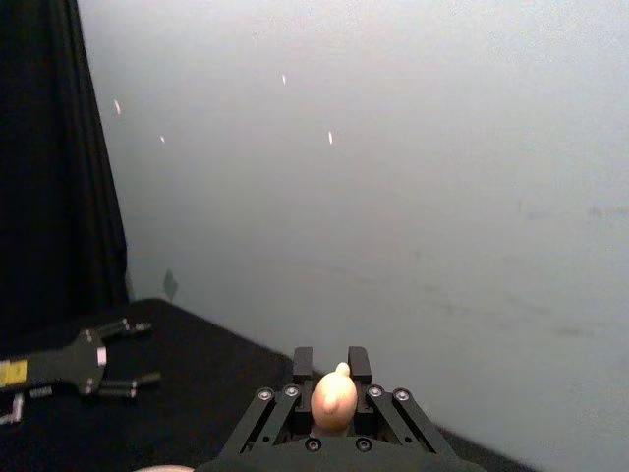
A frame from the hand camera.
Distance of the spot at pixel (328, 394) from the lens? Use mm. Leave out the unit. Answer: 130
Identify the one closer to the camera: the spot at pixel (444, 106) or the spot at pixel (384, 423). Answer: spot at pixel (384, 423)
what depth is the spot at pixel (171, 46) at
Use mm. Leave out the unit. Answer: 699
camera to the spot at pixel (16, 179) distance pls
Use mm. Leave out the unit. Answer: 850
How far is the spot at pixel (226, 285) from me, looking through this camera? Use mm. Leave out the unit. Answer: 739
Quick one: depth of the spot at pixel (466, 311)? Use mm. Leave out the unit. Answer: 439
